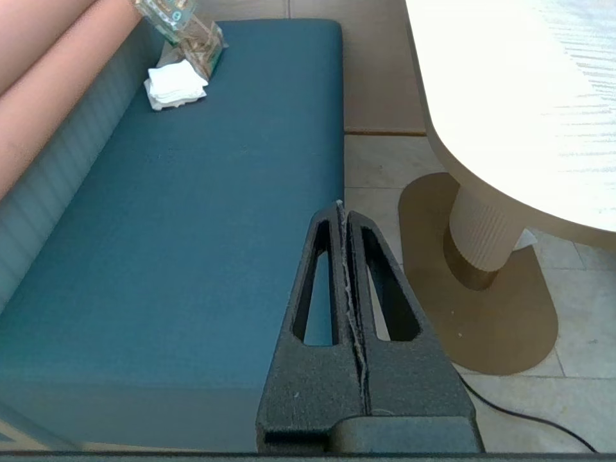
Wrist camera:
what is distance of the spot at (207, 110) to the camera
about 102.9 cm
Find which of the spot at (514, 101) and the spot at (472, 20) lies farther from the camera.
the spot at (472, 20)
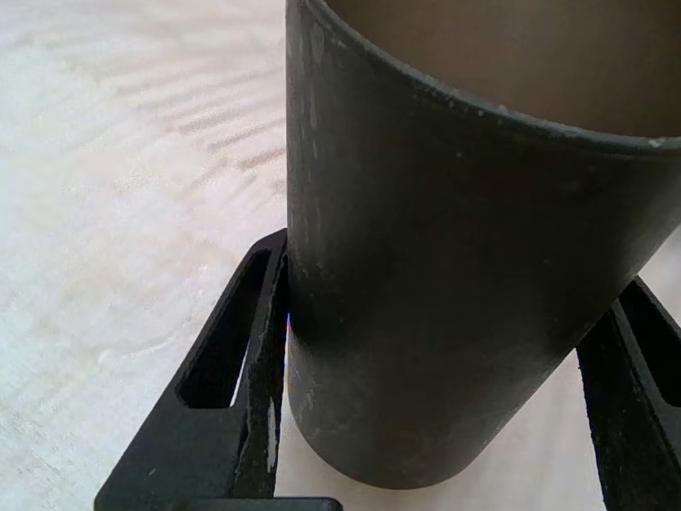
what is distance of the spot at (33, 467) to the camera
about 16.0 cm
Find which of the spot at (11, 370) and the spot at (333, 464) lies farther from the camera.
the spot at (11, 370)
